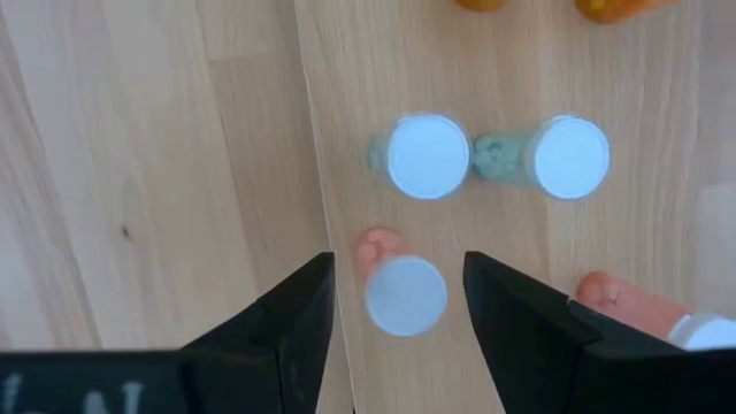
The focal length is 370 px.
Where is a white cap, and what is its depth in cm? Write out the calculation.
Position in the image: (405, 289)
Opposite edges: (383, 329), (427, 263)
Span in pixels = sqrt((427 - 383)**2 + (329 - 263)**2) = 79 px
True span ~ 2.5 cm
Distance = focal length * true span / span in pixels = 370 * 2.5 / 79 = 11.7 cm
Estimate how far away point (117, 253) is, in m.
0.210
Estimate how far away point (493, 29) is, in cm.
17.0
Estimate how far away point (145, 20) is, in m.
0.194
